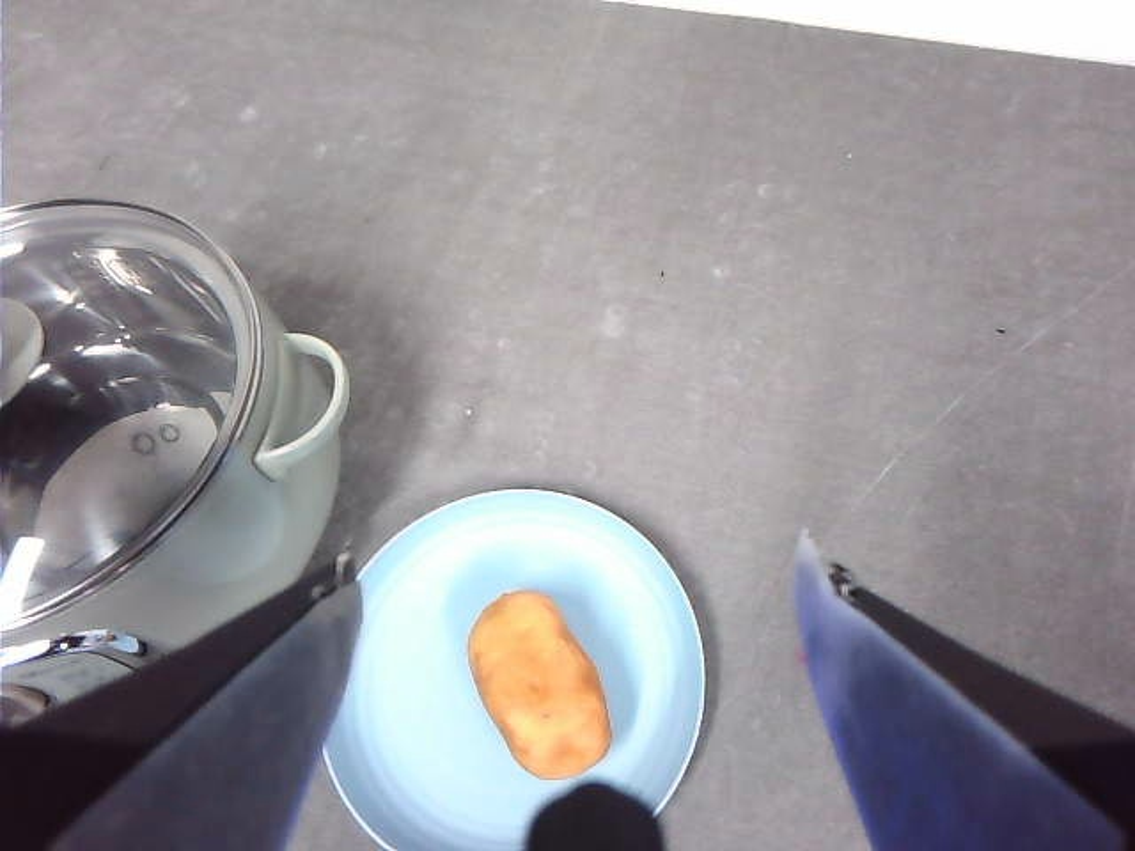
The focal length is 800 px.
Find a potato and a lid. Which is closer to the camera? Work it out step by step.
Potato: pixel (538, 683), depth ~ 38.0 cm
Lid: pixel (107, 408), depth ~ 48.8 cm
Depths: 38.0 < 48.8
Closer: potato
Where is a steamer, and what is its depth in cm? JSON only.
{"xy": [266, 515], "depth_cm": 38.2}
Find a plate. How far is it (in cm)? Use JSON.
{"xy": [602, 568], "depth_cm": 45.7}
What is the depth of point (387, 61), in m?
0.685
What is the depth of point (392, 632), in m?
0.446
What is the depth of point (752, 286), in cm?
55.5
